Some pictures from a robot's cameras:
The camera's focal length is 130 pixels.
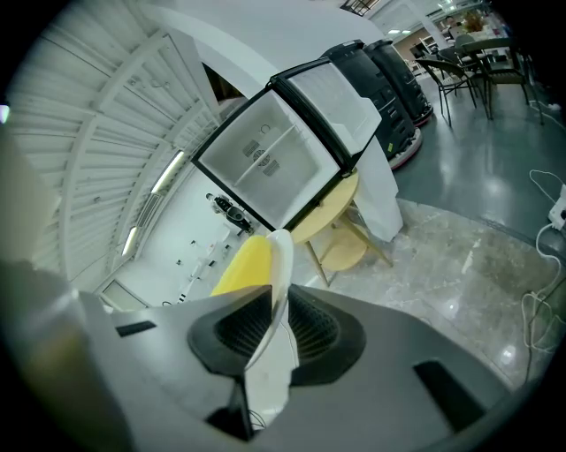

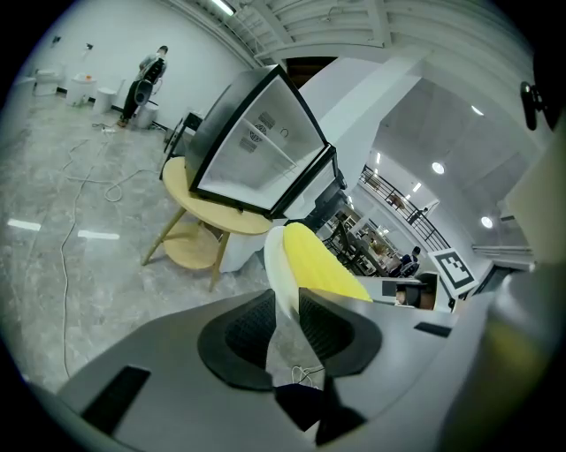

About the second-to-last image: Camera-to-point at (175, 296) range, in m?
3.715m

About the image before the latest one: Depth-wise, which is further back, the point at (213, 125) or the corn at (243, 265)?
the point at (213, 125)

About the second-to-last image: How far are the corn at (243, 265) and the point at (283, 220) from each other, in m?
0.458m

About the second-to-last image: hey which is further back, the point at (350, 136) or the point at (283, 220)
the point at (283, 220)

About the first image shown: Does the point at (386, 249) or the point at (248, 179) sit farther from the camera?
the point at (386, 249)

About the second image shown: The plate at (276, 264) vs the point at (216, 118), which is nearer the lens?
the plate at (276, 264)

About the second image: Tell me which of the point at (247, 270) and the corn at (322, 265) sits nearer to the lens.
the corn at (322, 265)

